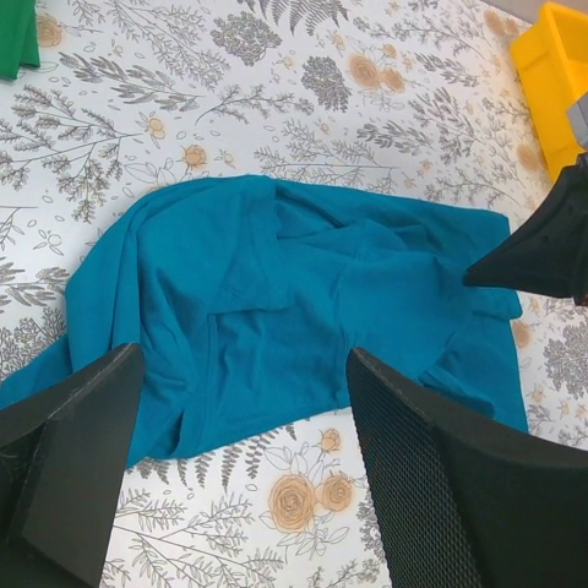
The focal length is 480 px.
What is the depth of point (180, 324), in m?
0.319
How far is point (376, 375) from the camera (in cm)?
11.5
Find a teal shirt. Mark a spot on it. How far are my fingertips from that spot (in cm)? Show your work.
Where the fingertips would meet: at (240, 356), depth ≈ 14.9 cm
Teal shirt: at (248, 281), depth ≈ 34.9 cm
Ahead = object depth - fingertip depth = 34.9 - 14.9 = 20.0 cm
Right of the fingertips ≈ 0.3 cm
Down from the fingertips ≈ -3.1 cm
Total distance = √(ahead² + right² + down²) = √(20.0² + 0.3² + (-3.1)²) = 20.2 cm
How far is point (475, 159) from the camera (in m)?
0.556
